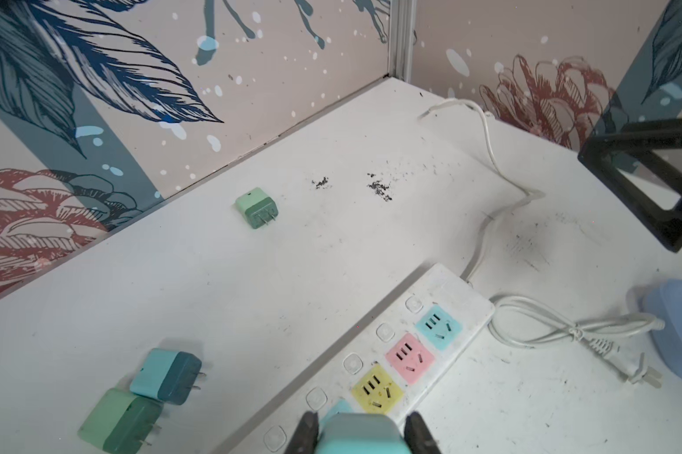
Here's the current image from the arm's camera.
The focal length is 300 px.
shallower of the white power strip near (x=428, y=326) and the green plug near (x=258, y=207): the white power strip
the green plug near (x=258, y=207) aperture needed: 44 millimetres
